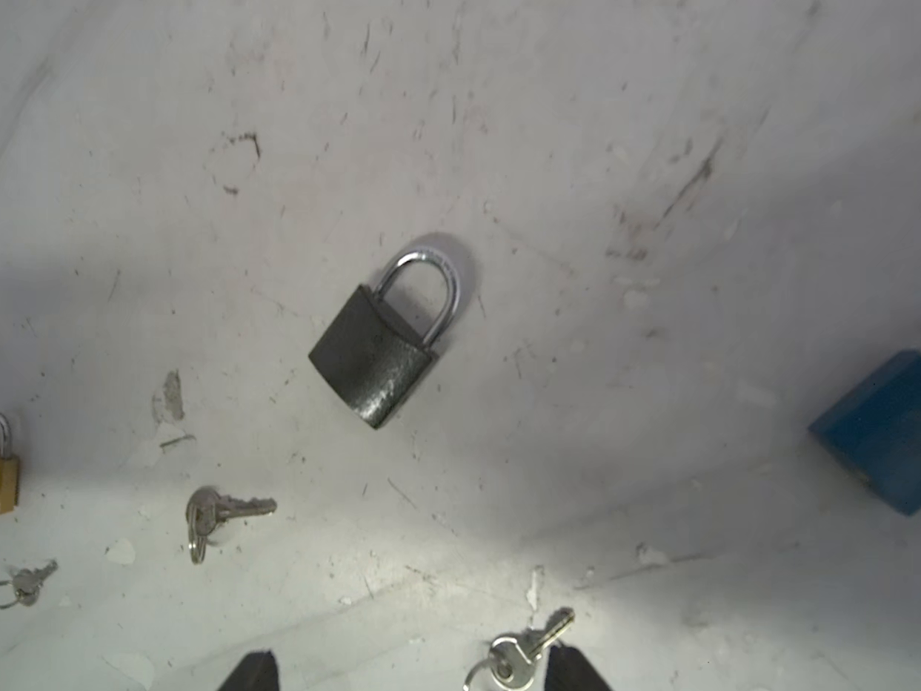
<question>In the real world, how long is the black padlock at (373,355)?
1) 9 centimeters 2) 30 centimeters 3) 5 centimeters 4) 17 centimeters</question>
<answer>3</answer>
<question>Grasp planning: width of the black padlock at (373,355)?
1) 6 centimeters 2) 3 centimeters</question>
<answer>2</answer>
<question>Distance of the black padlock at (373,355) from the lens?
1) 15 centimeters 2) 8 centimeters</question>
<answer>1</answer>
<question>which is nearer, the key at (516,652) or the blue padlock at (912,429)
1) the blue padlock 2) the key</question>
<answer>1</answer>
